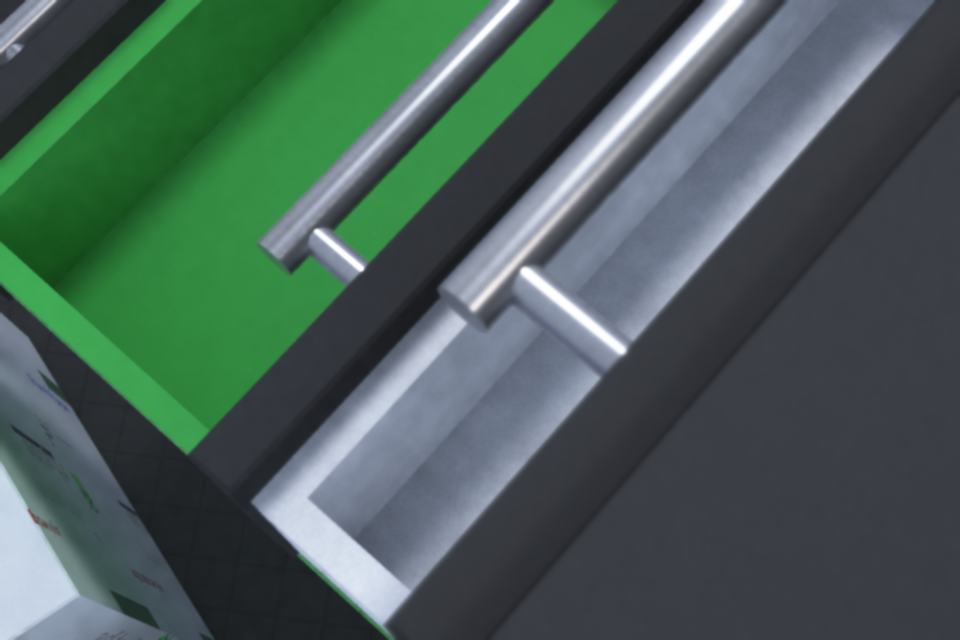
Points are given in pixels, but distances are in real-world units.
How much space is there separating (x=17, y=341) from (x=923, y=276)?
511 mm

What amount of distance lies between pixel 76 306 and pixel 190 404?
0.166 feet

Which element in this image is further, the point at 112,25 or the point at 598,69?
the point at 112,25

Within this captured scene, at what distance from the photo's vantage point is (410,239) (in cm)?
30.2

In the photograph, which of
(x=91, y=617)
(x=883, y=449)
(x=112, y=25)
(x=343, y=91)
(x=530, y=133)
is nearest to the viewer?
(x=883, y=449)

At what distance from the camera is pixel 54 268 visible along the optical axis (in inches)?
18.76

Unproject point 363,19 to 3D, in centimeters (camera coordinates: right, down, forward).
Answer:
(-4.0, -10.2, 51.0)

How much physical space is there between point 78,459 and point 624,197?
31.7 centimetres

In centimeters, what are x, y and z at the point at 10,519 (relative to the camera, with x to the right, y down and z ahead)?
(-13.6, 5.8, 43.5)

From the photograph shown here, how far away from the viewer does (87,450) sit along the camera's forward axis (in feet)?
2.071

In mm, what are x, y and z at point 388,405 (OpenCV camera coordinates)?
(-19, 17, 307)

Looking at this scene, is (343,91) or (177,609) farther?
(177,609)

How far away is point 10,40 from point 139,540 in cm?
23.0

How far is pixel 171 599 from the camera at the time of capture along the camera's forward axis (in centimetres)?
59.2

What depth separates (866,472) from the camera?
0.610 ft

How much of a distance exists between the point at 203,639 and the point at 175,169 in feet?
0.690

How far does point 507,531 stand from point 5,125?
0.275 m

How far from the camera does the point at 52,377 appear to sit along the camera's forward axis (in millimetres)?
672

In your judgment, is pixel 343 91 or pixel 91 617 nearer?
pixel 91 617

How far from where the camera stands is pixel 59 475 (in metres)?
0.524

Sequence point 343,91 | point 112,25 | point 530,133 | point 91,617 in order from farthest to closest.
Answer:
point 343,91
point 91,617
point 112,25
point 530,133

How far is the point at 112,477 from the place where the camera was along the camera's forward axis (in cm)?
65.3

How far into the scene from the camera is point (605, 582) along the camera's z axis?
0.183 m
